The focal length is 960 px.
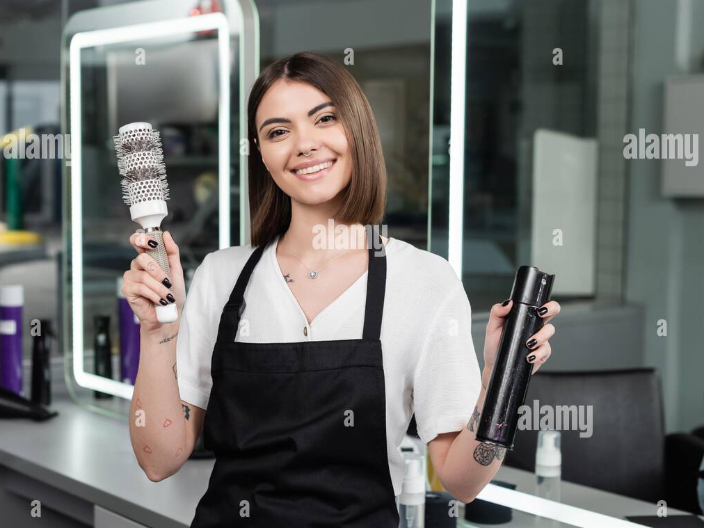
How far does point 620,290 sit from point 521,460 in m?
2.16

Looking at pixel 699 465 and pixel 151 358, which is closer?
pixel 151 358

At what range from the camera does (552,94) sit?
4.26 m

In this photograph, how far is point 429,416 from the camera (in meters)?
1.08

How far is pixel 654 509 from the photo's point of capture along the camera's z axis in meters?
1.70

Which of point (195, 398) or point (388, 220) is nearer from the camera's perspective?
point (195, 398)

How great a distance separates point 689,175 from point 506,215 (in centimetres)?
78

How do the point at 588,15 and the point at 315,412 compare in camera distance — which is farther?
the point at 588,15

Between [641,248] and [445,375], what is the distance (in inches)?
131

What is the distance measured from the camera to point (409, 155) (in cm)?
448

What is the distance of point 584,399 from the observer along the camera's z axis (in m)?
2.33

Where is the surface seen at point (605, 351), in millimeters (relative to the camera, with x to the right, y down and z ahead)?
(1026, 355, 3891)

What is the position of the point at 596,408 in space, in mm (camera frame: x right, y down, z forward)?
(597, 352, 2347)

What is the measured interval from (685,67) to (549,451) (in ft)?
9.34

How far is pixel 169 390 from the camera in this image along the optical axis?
114 cm

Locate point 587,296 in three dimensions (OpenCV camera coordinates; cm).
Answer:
(103, 14, 419)

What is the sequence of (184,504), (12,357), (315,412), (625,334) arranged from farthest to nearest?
(625,334)
(12,357)
(184,504)
(315,412)

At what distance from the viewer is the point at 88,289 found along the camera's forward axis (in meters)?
2.43

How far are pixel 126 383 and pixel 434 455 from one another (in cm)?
137

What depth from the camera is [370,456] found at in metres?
1.09

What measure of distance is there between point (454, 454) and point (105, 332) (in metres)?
1.52

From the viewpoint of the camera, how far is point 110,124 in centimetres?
263

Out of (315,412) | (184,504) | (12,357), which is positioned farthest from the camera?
(12,357)
